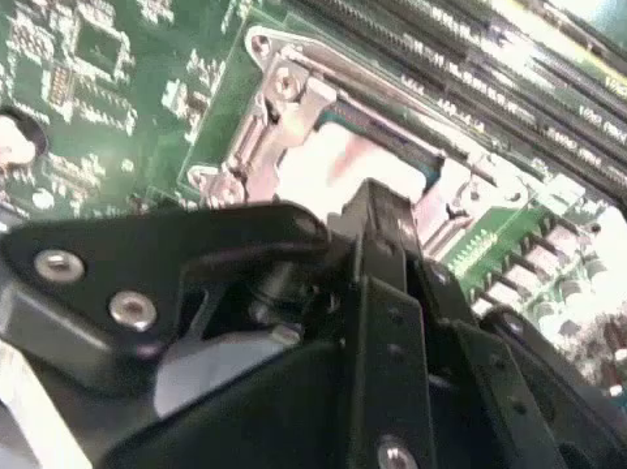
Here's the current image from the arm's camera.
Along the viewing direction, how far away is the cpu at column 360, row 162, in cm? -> 17.3 cm.
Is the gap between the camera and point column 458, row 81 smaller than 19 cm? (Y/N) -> Y.
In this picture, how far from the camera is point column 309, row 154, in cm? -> 17.4 cm.
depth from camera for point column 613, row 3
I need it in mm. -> 132 mm.
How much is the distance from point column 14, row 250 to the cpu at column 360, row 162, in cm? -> 11.9 cm.
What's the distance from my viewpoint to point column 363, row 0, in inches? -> 5.7 in.
